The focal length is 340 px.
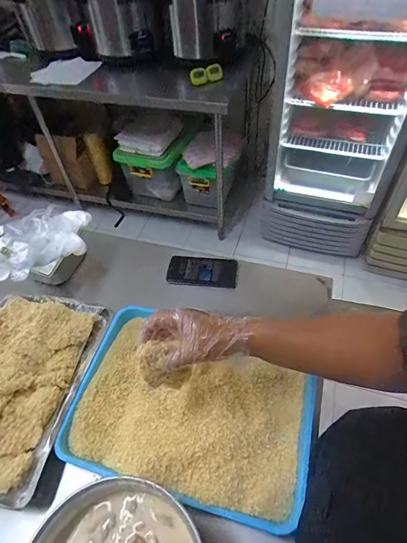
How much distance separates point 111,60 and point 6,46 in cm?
61.8

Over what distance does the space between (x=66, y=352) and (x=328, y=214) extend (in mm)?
1394

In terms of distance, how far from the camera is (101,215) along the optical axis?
2109 millimetres

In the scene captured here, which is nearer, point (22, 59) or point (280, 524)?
point (280, 524)

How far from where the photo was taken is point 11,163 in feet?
6.83

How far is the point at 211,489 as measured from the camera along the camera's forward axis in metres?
0.50

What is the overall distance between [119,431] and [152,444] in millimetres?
77

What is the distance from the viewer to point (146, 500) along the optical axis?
1.574 feet

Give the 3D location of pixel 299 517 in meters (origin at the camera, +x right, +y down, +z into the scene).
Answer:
(0.138, 0.352, 0.486)

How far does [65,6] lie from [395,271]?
1.95 metres

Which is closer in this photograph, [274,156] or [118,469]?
[118,469]

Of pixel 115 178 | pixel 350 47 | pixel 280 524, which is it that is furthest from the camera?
pixel 115 178

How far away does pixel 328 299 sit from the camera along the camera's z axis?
2.546 feet

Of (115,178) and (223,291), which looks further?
(115,178)

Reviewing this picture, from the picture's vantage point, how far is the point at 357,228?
1.65 metres

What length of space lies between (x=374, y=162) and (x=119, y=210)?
1.41 metres

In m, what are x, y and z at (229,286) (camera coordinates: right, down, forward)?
(0.061, 0.035, 0.797)

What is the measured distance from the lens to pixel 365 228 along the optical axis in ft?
5.39

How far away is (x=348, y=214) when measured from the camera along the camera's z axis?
1.63 metres

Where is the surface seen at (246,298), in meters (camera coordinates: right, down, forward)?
(0.101, 0.064, 0.803)

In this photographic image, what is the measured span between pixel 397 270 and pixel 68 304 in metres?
1.55

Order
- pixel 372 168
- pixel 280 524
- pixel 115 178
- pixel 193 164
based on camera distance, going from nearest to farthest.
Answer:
pixel 280 524 < pixel 372 168 < pixel 193 164 < pixel 115 178

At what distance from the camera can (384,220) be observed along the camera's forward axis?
1570mm
